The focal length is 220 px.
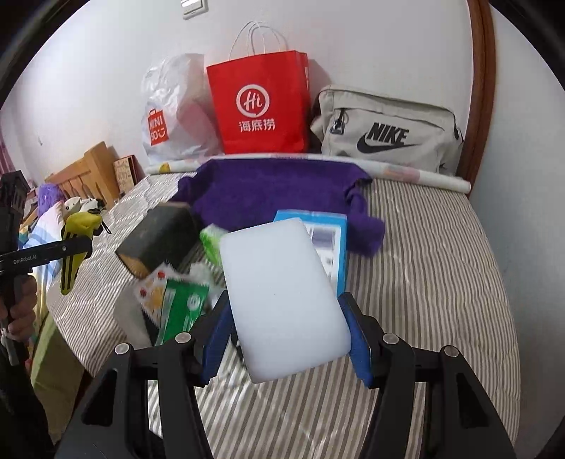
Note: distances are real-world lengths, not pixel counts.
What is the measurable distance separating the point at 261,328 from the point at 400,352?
2.38 inches

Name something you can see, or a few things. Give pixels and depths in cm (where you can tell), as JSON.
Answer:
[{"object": "dark sponge block", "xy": [159, 236], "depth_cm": 25.7}, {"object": "blue box", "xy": [332, 236], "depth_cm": 23.1}, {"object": "wooden headboard", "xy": [92, 173]}, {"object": "yellow-green pouch", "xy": [79, 230]}, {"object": "purple towel", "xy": [268, 194], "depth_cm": 40.0}, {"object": "white foam block", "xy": [282, 293], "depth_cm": 10.2}]

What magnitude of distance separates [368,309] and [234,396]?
174 millimetres

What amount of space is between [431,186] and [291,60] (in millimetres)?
419

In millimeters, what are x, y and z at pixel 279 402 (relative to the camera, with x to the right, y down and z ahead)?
(-7, 155, 166)

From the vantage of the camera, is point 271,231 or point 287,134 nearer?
point 271,231

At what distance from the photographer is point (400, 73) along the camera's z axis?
0.382m

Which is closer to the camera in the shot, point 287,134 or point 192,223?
point 192,223

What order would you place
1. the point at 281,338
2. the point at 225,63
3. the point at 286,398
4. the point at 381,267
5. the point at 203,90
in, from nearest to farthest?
the point at 281,338
the point at 286,398
the point at 381,267
the point at 225,63
the point at 203,90

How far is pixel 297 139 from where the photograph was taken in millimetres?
486

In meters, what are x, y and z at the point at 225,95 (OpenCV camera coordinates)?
(-0.153, -0.357, 0.436)

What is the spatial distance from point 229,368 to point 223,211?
0.265m

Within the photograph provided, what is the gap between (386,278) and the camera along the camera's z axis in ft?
0.836

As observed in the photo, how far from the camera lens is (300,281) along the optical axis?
0.346 ft

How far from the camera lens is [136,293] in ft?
0.700

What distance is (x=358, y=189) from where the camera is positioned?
332 mm

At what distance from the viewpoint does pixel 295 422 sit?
14.9 cm

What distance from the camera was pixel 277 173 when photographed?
1.467 ft
